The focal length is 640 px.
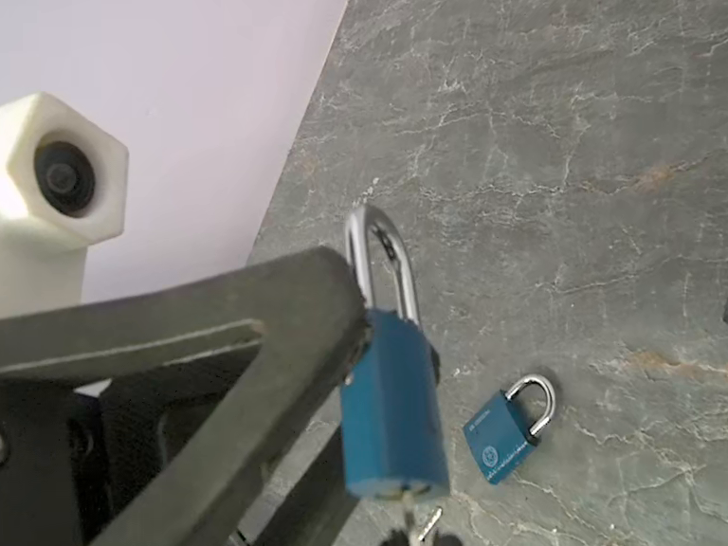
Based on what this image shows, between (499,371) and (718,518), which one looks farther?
(499,371)

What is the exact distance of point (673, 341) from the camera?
1.066 ft

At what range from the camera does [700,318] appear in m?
0.317

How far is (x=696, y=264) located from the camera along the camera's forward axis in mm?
325

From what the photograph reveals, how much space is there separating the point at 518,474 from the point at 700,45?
0.259m

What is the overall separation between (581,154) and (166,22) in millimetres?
435

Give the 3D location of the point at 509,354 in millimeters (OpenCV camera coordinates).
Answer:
(94, 47, 403)

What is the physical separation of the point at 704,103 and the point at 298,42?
0.472 meters

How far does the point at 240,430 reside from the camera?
0.096 m

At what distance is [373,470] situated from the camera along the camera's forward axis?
98 millimetres

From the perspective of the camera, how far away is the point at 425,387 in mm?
107

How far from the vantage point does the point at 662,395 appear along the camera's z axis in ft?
1.063

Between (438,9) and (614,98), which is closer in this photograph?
(614,98)

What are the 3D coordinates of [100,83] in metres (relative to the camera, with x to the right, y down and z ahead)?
(-0.244, -0.169, 0.608)

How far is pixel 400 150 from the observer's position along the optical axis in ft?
1.774

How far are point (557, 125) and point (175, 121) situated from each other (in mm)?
399

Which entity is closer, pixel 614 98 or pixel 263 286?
pixel 263 286

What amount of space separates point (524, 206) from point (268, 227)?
1.052 feet

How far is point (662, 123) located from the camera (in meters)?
0.360

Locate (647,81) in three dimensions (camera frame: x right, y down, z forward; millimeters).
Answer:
(177, -112, 374)

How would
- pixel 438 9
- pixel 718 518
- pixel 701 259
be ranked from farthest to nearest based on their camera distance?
pixel 438 9, pixel 701 259, pixel 718 518

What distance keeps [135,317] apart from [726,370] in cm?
29.1

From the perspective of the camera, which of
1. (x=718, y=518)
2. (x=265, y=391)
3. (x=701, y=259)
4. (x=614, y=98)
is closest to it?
(x=265, y=391)
